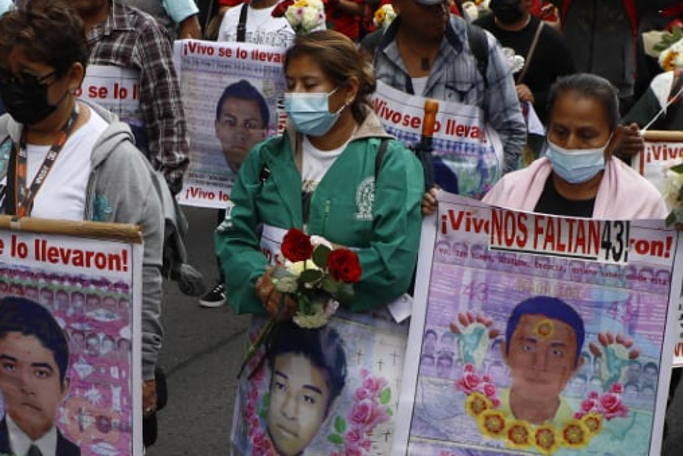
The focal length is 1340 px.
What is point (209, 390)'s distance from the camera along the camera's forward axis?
6.24 m

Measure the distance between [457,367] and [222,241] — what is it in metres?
0.77

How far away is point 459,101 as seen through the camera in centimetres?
570

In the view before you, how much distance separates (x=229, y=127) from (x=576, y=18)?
202 centimetres

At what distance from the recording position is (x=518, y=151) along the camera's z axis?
5.78 m

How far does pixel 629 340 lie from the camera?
3.80m

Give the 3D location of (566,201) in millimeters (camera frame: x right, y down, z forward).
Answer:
(658, -80, 3995)

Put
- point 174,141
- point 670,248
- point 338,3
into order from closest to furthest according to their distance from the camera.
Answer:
point 670,248
point 174,141
point 338,3

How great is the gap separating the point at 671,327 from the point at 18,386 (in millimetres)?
1905

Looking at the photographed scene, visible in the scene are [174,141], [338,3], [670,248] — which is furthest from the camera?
[338,3]

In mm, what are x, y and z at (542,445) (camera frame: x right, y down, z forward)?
(566, 616, 3863)

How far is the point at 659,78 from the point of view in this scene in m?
5.81

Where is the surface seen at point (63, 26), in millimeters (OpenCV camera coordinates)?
(-821, -597, 3899)

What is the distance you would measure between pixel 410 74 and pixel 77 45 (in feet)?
6.86

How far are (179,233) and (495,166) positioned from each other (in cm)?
195

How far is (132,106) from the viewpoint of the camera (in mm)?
6132

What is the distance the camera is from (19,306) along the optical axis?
390 cm

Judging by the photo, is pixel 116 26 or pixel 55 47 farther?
pixel 116 26

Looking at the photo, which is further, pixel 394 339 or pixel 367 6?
pixel 367 6

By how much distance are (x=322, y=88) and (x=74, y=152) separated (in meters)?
0.78

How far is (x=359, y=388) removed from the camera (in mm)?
3809

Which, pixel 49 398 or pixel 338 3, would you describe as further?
pixel 338 3

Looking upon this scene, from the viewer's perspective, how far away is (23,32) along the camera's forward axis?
384 cm
